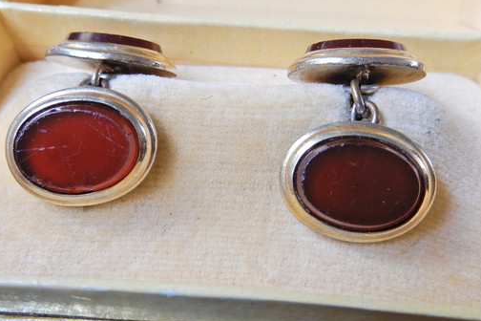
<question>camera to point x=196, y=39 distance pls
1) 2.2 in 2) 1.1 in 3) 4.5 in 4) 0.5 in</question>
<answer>3</answer>
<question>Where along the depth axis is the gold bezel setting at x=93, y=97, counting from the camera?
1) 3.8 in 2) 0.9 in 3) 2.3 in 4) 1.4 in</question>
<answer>1</answer>
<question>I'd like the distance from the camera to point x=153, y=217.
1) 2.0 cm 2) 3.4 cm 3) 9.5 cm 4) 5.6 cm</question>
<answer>3</answer>
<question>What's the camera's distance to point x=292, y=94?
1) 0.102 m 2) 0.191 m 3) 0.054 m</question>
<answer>1</answer>
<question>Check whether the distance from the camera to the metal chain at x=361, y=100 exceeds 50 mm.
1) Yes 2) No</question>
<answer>1</answer>
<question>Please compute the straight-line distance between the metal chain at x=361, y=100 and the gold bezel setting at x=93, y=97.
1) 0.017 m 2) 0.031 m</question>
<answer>2</answer>
